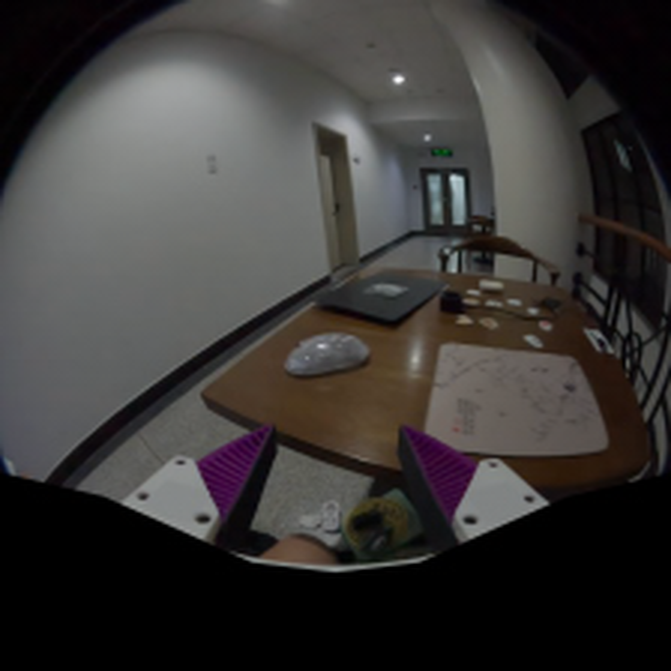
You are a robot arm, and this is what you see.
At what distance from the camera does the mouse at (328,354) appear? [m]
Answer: 0.364 metres
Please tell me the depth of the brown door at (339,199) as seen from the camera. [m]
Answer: 3.534 metres
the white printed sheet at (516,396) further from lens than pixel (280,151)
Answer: no
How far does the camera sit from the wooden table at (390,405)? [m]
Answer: 0.282 metres
